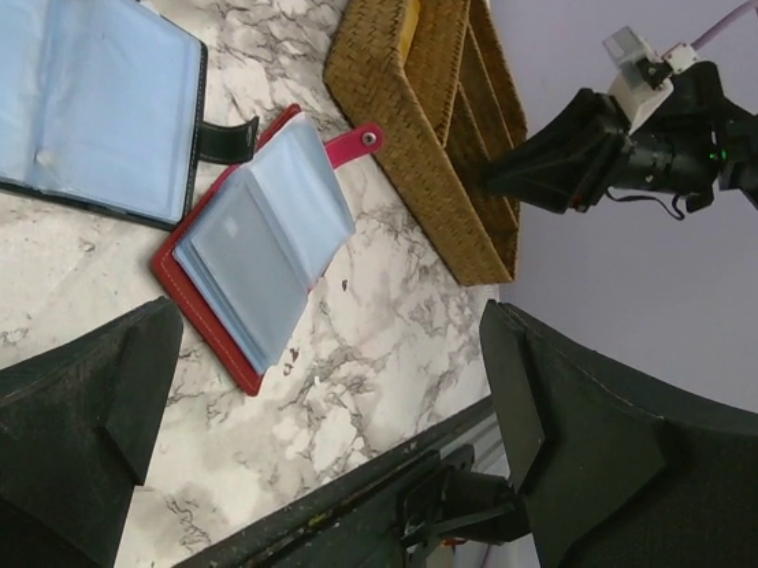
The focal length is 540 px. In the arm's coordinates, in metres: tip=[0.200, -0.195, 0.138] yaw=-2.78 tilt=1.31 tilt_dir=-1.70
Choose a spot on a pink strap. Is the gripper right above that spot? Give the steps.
Pink strap: at (359, 143)
Where the gripper would land: (54, 317)
Error right in the picture ≈ 0.200 m
Error up in the picture ≈ 0.128 m
Picture right, in the arm's axes = (cos(yaw), sin(yaw)) = (cos(-2.78), sin(-2.78)) = (-0.935, -0.354)
Picture up, in the arm's axes = (-sin(yaw), cos(yaw)) = (0.354, -0.935)
Move = error right × picture right + error up × picture up = 0.200 × (-0.935, -0.354) + 0.128 × (0.354, -0.935) = (-0.142, -0.190) m
Goal = tip + move = (0.200, -0.195) + (-0.142, -0.190) = (0.058, -0.385) m
Length of the move = √((-0.142)² + (-0.190)²) = 0.237 m
Lined up (within 0.02 m)? 0.237 ≥ 0.02, so no
